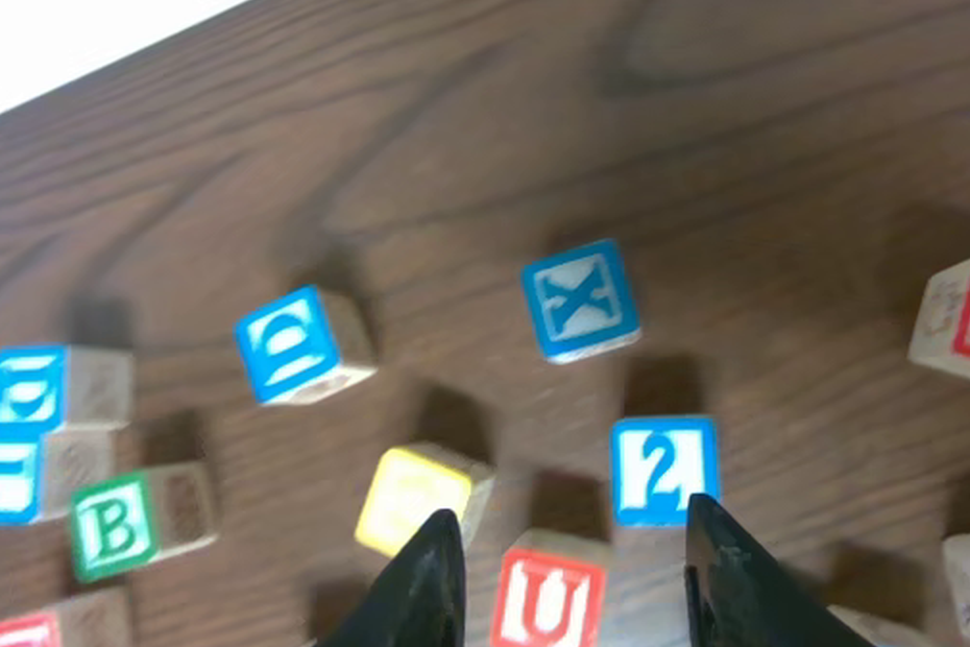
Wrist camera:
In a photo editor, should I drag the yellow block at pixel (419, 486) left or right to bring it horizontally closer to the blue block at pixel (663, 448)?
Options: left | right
right
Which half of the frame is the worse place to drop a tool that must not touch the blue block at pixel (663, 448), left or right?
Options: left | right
right
